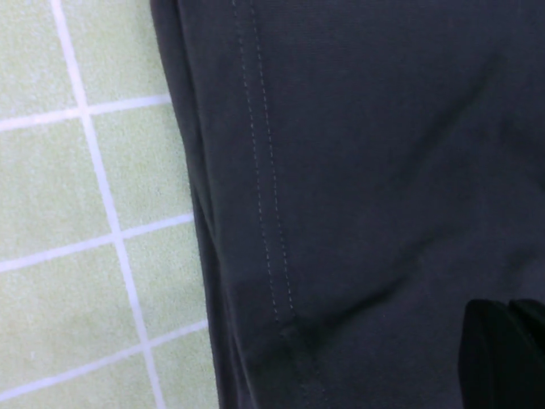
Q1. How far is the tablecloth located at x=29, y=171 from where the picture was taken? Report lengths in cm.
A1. 15.4 centimetres.

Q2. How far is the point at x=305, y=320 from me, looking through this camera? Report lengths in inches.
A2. 7.7 inches.

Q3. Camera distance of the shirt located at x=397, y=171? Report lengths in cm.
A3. 20.0 centimetres.

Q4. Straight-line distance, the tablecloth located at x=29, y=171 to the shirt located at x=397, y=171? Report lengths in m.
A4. 0.128 metres.

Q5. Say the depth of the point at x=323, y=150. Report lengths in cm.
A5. 18.6 centimetres.

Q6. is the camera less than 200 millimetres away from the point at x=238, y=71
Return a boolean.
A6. True

